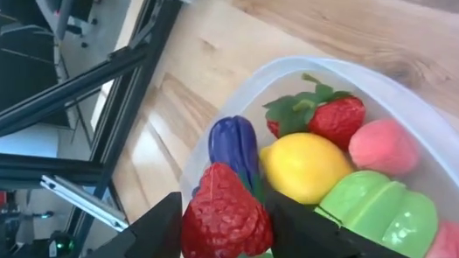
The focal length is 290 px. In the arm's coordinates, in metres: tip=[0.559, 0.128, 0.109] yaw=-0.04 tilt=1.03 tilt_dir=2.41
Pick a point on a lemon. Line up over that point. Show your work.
Lemon: pixel (305, 163)
Going straight down, the gripper lands at: (224, 201)
Offset right in the image ≈ -0.007 m, ignoring height (the point only appears right of the landing spot because of the viewpoint)
Offset up in the image ≈ 0.024 m
Image right, in the arm's axes = (cos(yaw), sin(yaw)) = (cos(-0.04), sin(-0.04)) = (0.999, -0.040)
Image up, in the arm's axes = (-sin(yaw), cos(yaw)) = (0.040, 0.999)
Move = offset right * image right + offset up * image up = -0.007 * (0.999, -0.040) + 0.024 * (0.040, 0.999) = (-0.006, 0.024) m
New position = tip + move = (0.559, 0.128) + (-0.006, 0.024) = (0.553, 0.152) m
Distance to move = sqrt((-0.006)^2 + 0.024^2) = 0.025 m
Lined up already (within 0.02 m)? 0.025 >= 0.02, so no
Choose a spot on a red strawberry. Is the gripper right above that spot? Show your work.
Red strawberry: pixel (226, 218)
Going straight down, the gripper lands at: (224, 201)
Offset right in the image ≈ 0.011 m
Offset up in the image ≈ -0.006 m
Image right, in the arm's axes = (cos(yaw), sin(yaw)) = (cos(-0.04), sin(-0.04)) = (0.999, -0.040)
Image up, in the arm's axes = (-sin(yaw), cos(yaw)) = (0.040, 0.999)
Move = offset right * image right + offset up * image up = 0.011 * (0.999, -0.040) + (-0.006) * (0.040, 0.999) = (0.011, -0.006) m
New position = tip + move = (0.559, 0.128) + (0.011, -0.006) = (0.570, 0.122) m
Distance to move = sqrt(0.011^2 + (-0.006)^2) = 0.013 m
Lined up (within 0.02 m)? 0.013 < 0.02, so yes
